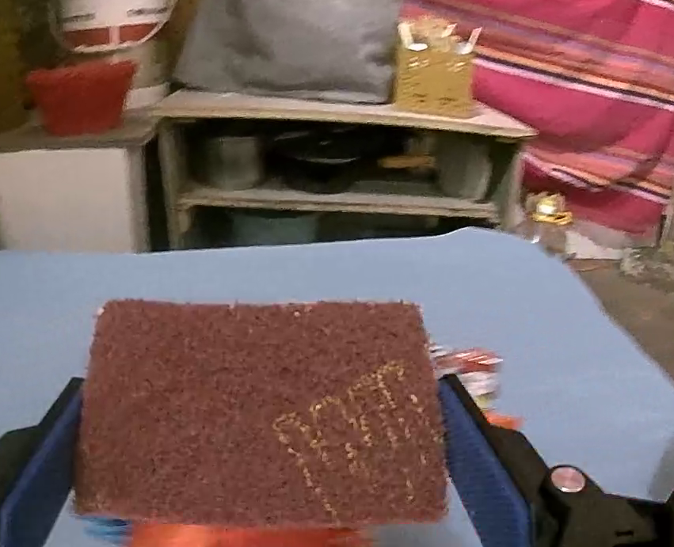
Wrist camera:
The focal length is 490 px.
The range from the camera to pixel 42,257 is 437 mm.
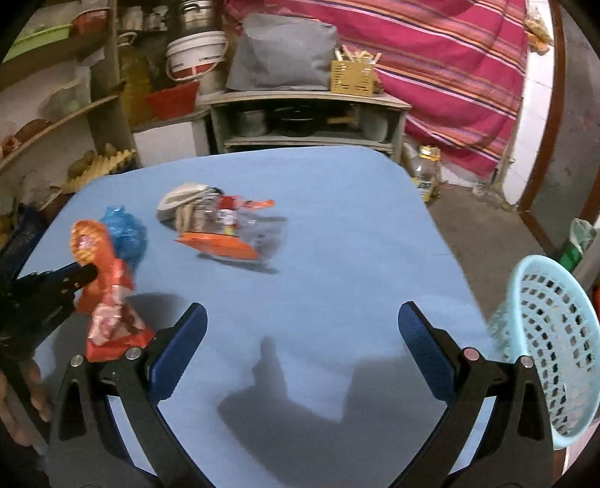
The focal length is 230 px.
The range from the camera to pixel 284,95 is 720 mm.
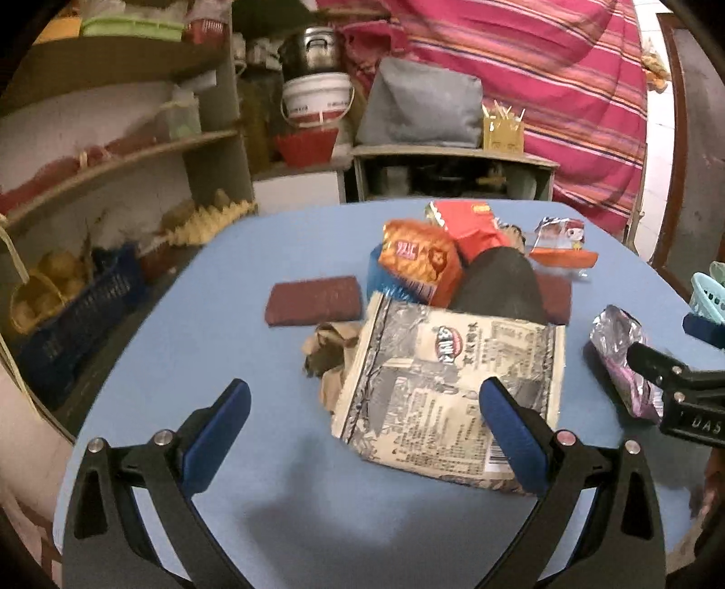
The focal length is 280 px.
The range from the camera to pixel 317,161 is 871 mm.
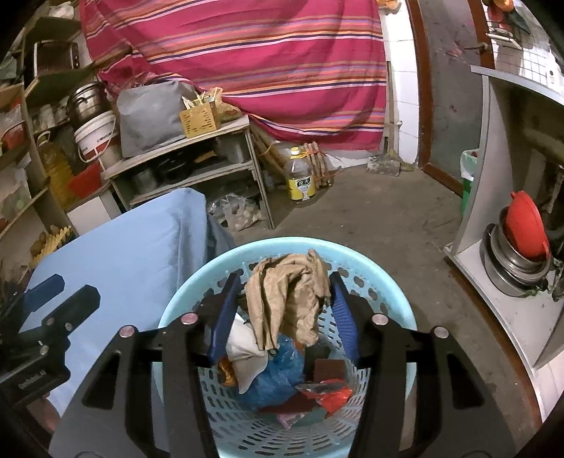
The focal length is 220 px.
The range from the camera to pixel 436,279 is 702 mm.
